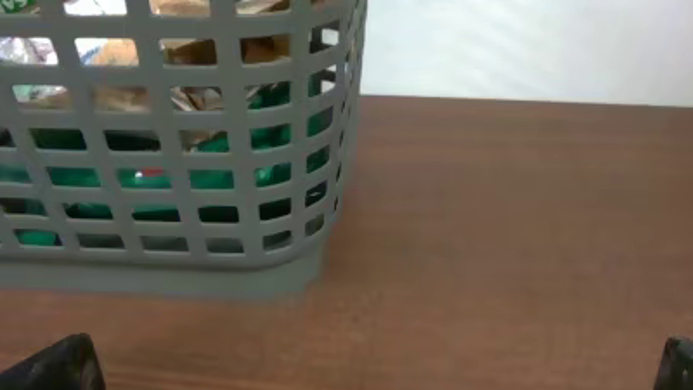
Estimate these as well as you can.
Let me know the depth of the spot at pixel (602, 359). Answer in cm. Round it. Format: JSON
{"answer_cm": 31}
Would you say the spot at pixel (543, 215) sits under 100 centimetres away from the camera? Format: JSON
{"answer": true}
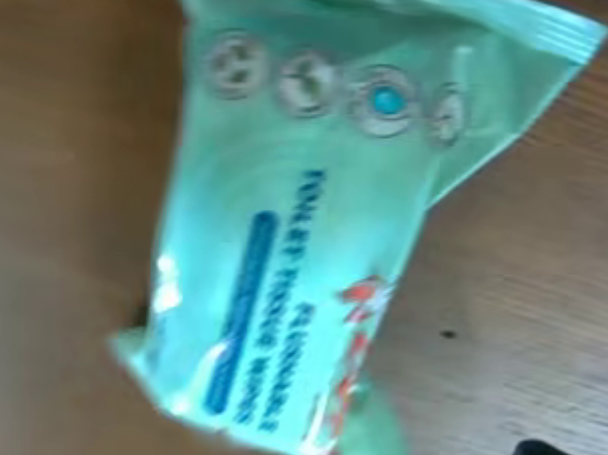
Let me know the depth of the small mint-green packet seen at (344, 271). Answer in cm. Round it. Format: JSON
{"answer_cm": 14}
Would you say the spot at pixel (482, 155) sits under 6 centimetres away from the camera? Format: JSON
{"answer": false}
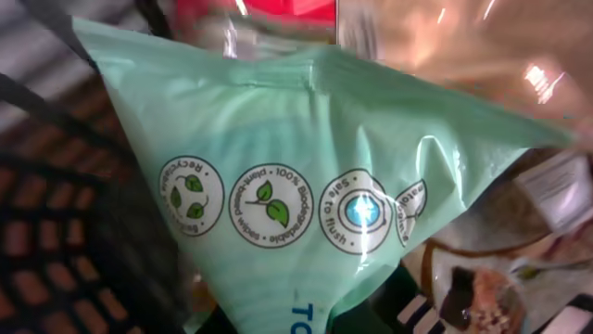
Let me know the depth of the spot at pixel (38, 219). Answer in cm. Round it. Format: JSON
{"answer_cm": 19}
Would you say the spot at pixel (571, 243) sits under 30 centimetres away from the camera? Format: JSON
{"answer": true}
